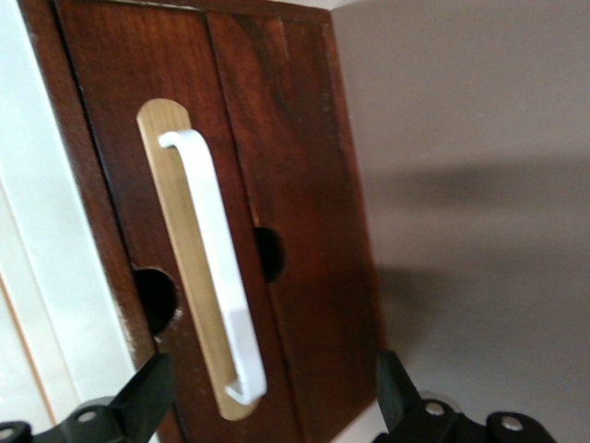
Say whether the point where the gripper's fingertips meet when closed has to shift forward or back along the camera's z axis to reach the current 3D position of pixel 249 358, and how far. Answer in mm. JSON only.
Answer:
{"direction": "forward", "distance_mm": 47}

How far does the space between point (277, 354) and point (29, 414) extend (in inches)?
5.76

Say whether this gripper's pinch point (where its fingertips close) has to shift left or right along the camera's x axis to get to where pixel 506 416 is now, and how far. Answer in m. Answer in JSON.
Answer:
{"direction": "right", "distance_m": 0.069}

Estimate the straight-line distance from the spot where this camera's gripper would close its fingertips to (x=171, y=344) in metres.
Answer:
0.084

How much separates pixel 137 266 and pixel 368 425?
0.262 metres

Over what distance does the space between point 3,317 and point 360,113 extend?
26.0cm

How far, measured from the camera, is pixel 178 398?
218 millimetres

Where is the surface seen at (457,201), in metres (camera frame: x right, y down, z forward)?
(0.111, -0.017, 0.247)

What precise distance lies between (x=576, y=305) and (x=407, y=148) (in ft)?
0.475

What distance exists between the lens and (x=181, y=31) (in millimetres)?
211

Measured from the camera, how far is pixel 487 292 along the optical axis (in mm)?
249

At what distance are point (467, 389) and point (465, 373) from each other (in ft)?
0.048

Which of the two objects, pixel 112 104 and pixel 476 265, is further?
pixel 476 265

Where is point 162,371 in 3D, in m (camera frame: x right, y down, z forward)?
(-0.052, 0.056, 0.137)

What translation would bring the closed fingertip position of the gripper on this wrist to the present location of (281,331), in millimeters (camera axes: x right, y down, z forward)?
(0, 25, 100)

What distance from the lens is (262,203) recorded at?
250 mm

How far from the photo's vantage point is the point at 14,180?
0.544 feet

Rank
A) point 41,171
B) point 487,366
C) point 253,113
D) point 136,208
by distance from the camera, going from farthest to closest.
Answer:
point 487,366
point 253,113
point 136,208
point 41,171

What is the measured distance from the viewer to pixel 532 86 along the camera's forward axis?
194 mm

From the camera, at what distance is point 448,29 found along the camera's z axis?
218 millimetres

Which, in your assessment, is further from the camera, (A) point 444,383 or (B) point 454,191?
(A) point 444,383

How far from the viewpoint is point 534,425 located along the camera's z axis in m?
0.092

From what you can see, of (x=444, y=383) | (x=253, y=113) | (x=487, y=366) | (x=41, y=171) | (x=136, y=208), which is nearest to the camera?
(x=41, y=171)

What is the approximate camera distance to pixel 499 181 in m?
0.222

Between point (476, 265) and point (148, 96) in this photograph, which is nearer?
point (148, 96)

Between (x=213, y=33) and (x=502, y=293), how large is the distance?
0.254 metres

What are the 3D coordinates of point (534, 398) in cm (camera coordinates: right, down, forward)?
(16.2, 11.8, 24.4)
